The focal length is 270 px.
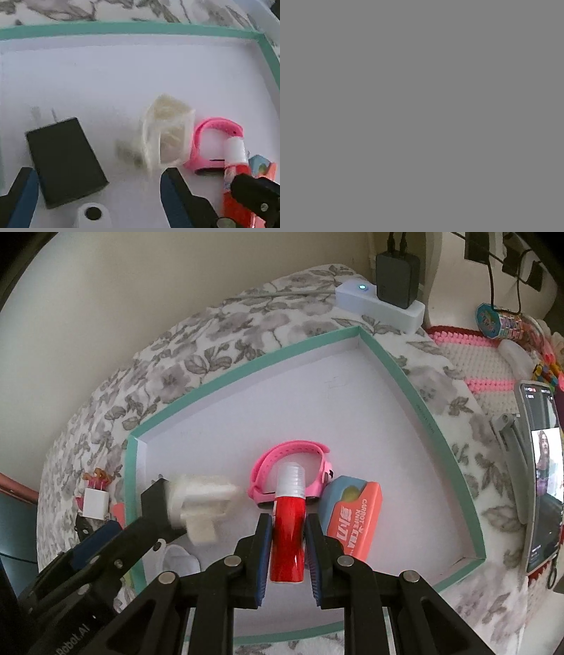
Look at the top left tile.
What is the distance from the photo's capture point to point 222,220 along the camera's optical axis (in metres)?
0.082

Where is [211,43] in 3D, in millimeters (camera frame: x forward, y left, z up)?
(272, -79, 74)

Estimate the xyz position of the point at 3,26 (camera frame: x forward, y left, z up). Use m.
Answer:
(0.209, 0.122, 0.080)

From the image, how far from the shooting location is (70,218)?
0.168m

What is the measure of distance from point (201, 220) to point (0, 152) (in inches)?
5.67

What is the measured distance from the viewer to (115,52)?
0.231 meters

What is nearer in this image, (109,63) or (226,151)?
(226,151)

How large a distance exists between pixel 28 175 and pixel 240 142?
15.7 cm

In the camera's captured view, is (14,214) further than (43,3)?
No

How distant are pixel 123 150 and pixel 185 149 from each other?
47 millimetres

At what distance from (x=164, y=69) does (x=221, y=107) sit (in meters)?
0.066

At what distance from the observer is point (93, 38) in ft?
0.716

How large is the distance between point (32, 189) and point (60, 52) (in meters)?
0.141

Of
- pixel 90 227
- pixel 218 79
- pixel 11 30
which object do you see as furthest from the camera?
pixel 218 79

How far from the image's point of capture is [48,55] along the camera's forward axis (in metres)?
0.209

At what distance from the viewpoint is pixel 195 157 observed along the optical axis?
196mm

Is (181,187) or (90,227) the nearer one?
(181,187)

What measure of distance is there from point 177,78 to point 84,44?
0.295 feet

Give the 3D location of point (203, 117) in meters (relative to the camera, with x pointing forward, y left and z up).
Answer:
(0.236, -0.058, -0.004)

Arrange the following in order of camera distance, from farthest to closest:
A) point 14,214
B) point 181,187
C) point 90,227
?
1. point 90,227
2. point 181,187
3. point 14,214

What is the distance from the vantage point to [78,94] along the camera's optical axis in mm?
205

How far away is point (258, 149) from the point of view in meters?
0.245

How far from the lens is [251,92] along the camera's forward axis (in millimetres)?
270
